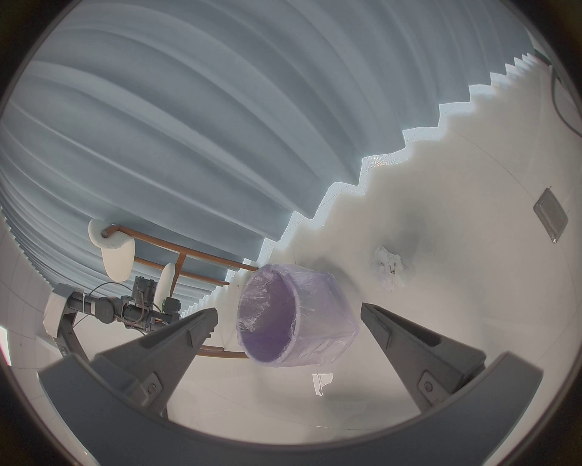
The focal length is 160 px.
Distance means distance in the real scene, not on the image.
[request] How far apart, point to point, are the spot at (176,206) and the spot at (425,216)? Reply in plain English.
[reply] Estimated: 876 millimetres.
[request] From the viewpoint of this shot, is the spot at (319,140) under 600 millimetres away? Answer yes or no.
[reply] yes
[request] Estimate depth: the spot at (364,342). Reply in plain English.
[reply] Depth: 352 millimetres.
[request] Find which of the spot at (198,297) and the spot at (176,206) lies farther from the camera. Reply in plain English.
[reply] The spot at (198,297) is further.
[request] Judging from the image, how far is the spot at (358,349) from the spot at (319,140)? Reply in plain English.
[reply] Best guess: 597 millimetres.
